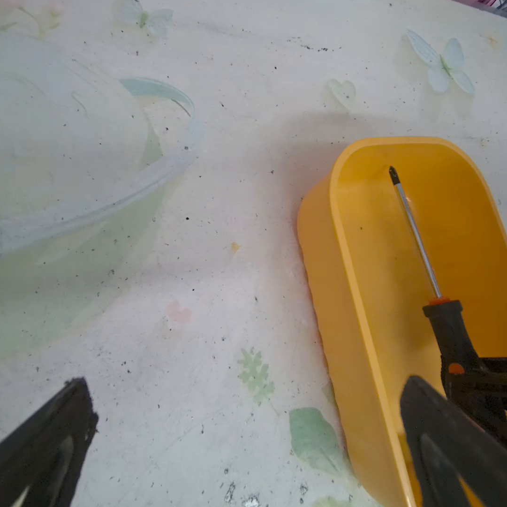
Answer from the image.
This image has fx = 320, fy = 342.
Figure out whether the screwdriver lies left or right of the hand. Answer: right
Along the gripper's forward direction, how far do the fingertips have left to the yellow-orange bin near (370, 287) in inches? Just the number. Answer: 6.4
What distance along the pointing axis separates the jaws from the thin metal shaft in inches? Just the number. Answer: 7.7
How far away along the pointing direction is the screwdriver from the gripper fingertips in inches? Just the number. Answer: 3.7
